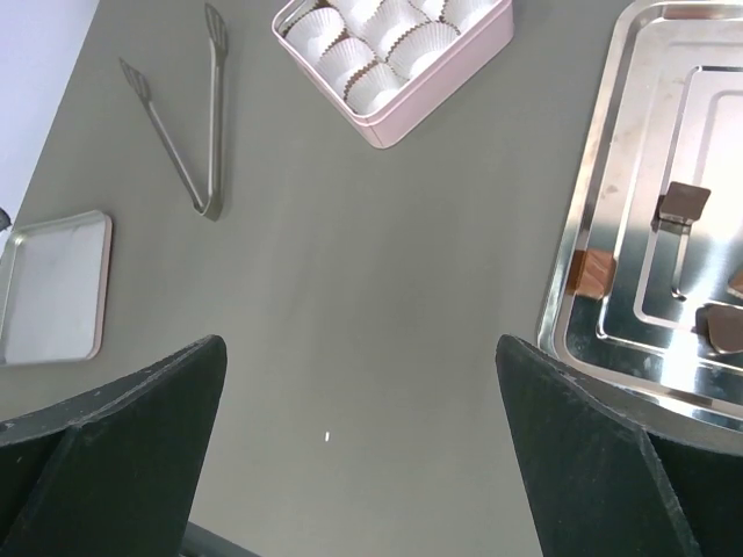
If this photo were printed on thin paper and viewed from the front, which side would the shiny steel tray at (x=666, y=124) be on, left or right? right
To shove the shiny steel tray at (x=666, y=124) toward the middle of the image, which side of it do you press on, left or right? right
